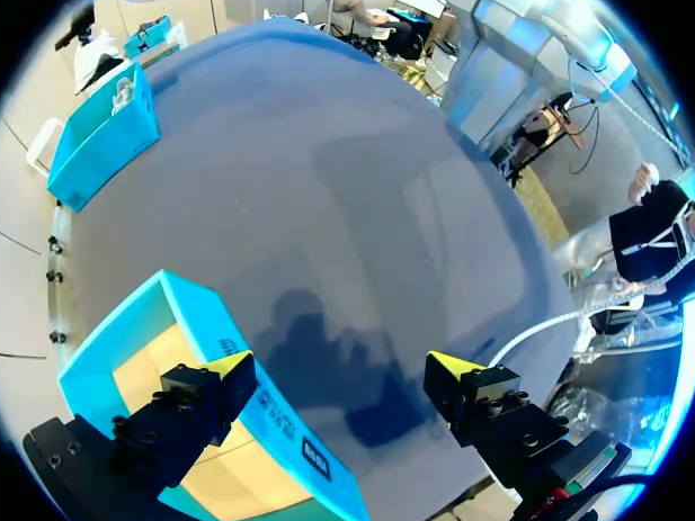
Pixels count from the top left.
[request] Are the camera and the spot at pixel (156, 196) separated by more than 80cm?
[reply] Nope.
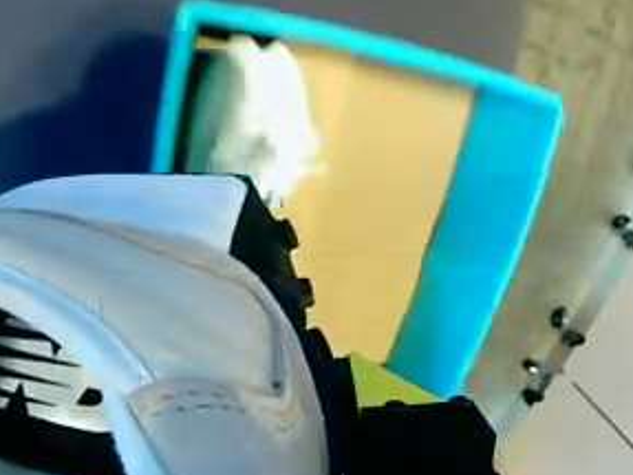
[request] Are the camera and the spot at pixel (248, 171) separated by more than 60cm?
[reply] Nope.
